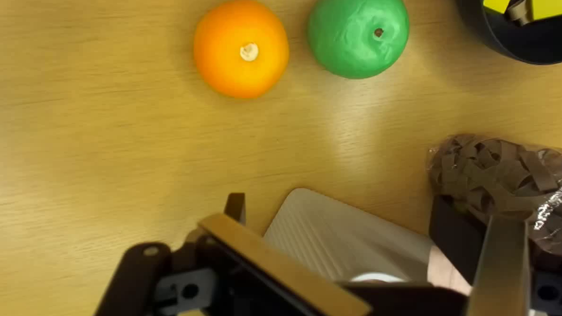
Q1. Are the camera and the toy green apple at pixel [348, 31] more than 40cm apart? If it isn't there, say none.
A1. nope

Q2. Locate the black bowl with one point. If it isn't there, say none.
A2. [528, 41]

Q3. Work out how far the surface at [174, 127] is from the camera's viewpoint. I need it in cm.
A3. 32.9cm

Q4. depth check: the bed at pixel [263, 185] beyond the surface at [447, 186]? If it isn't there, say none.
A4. none

Q5. please estimate depth for the toy orange at pixel [241, 49]
I need it in cm. If it isn't there, say none.
A5. 26.0cm

Q6. Does this frame include the table?
A6. yep

